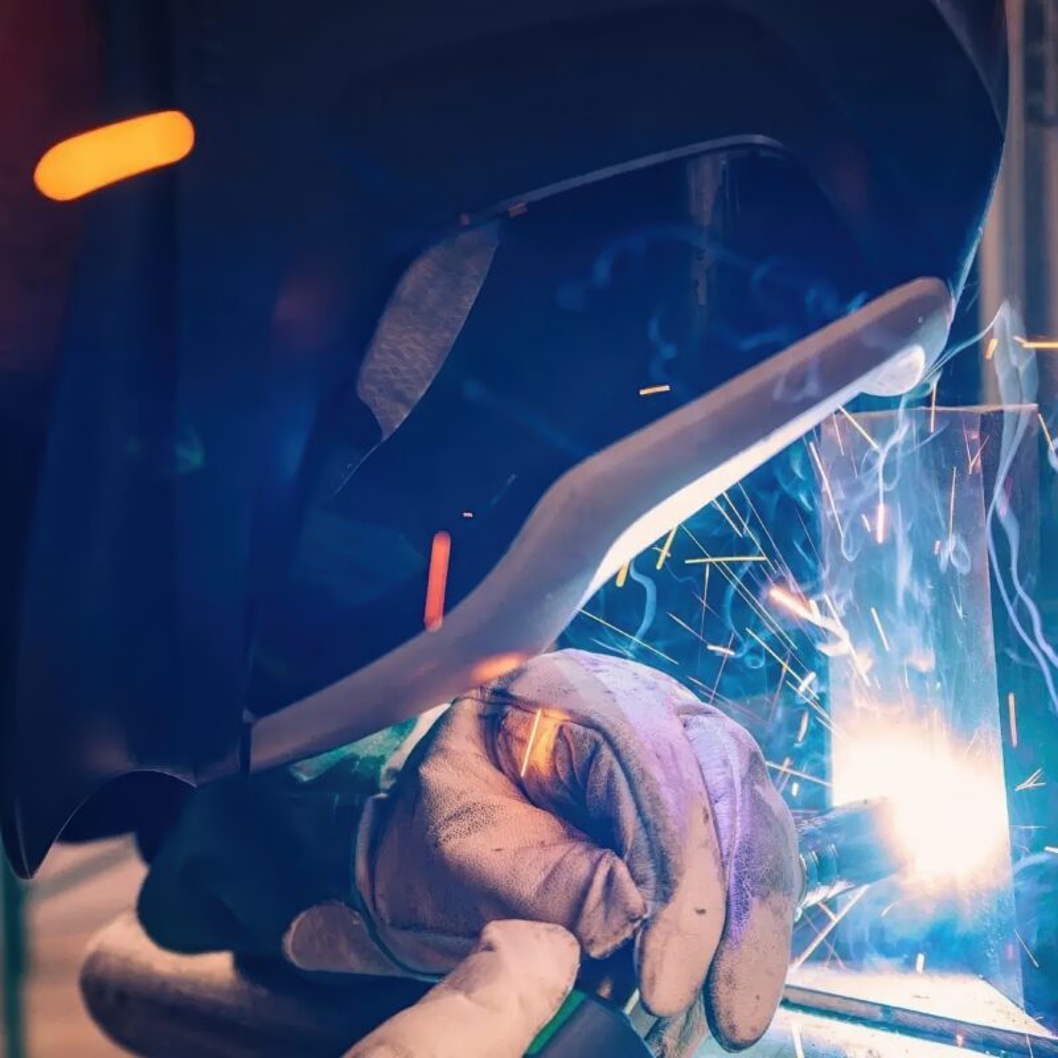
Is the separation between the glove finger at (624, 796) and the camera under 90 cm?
yes

